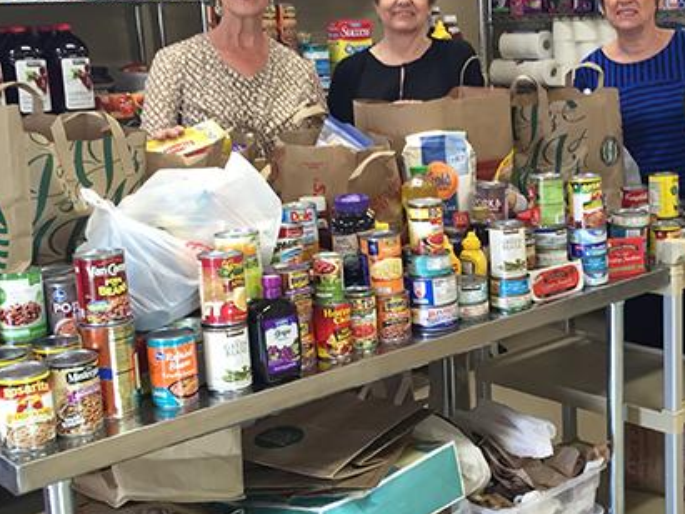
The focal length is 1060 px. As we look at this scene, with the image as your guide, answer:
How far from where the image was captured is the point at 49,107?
11.1 feet

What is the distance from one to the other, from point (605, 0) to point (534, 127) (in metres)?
0.64

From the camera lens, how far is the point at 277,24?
4030mm

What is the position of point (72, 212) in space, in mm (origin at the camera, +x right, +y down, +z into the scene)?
(-455, -75, 1816)

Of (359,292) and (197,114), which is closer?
(359,292)

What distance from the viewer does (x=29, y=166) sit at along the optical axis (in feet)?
5.65

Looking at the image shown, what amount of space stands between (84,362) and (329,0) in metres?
3.43

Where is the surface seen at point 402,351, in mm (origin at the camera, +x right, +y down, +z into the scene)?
(106, 165, 1850)

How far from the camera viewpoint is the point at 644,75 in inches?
111

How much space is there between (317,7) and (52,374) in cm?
342

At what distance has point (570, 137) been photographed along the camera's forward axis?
2.41 meters

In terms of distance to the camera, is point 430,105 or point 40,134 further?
point 430,105

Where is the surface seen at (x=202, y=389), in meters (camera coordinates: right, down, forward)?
(-0.22, 0.21, 1.70)

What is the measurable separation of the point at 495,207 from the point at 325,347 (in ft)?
1.83

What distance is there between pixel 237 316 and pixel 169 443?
0.71 feet

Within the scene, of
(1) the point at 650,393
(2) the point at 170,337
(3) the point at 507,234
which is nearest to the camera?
(2) the point at 170,337

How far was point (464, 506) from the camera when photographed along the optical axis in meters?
2.16

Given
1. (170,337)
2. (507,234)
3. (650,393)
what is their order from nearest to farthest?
(170,337)
(507,234)
(650,393)

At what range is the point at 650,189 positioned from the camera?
2.44 metres

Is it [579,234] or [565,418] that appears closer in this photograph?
[579,234]

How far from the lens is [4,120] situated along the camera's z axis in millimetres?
1636

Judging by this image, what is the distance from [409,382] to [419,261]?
830 millimetres

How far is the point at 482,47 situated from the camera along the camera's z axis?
16.7 feet
